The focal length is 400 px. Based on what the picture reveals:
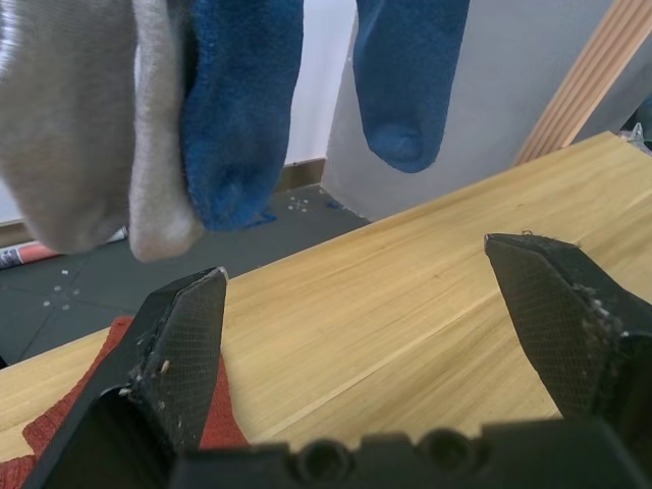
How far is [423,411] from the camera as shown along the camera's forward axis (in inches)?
8.67

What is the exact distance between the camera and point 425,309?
0.27 metres

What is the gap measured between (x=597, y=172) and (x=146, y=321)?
20.54 inches

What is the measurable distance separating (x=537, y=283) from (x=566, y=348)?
0.55 inches

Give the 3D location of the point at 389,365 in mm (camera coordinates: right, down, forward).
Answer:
(34, 72, 234)

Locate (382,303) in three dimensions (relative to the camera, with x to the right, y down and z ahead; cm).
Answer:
(3.4, 4.0, 26.4)

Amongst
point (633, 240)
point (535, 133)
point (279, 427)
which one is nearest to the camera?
point (279, 427)

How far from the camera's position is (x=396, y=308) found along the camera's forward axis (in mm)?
264

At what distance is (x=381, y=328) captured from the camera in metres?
0.25

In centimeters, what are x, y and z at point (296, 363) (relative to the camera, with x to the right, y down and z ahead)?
(-1.9, 6.7, 22.3)

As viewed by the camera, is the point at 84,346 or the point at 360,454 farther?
the point at 84,346

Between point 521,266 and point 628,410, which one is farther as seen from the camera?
point 521,266

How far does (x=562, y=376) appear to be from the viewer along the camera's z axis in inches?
2.97

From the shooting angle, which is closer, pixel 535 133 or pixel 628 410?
pixel 628 410

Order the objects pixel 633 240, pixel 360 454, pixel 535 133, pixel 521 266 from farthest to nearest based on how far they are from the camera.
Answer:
pixel 535 133 > pixel 633 240 > pixel 521 266 > pixel 360 454

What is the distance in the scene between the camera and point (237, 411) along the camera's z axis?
199 millimetres

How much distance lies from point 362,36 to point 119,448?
21.6 centimetres

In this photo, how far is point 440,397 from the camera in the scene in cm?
22.7

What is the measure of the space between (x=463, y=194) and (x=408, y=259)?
0.371 ft

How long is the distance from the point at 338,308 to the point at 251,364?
0.07m

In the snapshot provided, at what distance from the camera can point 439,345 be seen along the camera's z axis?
25.1 cm

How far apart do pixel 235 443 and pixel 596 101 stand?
1.637 ft

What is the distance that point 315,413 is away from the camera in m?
0.21
